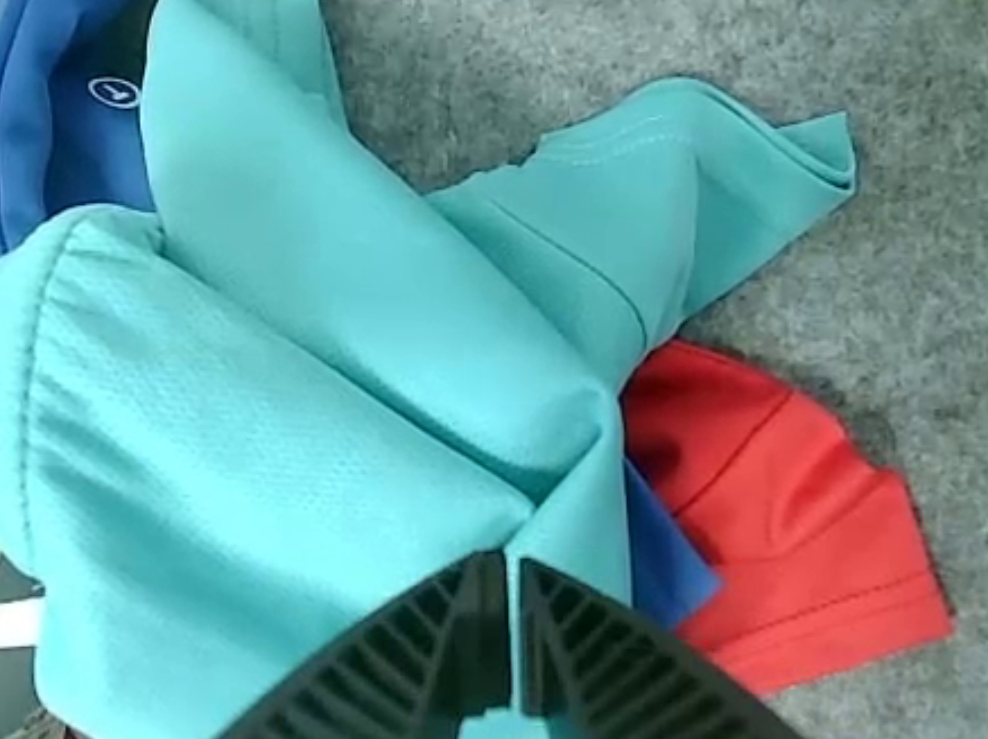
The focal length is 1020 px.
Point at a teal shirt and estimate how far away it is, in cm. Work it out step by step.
Location: (408, 360)
Edge pixels: (75, 211), (623, 512)
Span in the image = sqrt((623 - 75)**2 + (512 - 211)**2) = 625 px
Actual span ~ 10.0 cm
Distance from the camera = focal length * actual span / span in the image = 1020 * 10.0 / 625 = 16.3 cm
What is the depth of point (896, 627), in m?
0.255
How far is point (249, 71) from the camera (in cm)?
20.1
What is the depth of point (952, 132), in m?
0.250
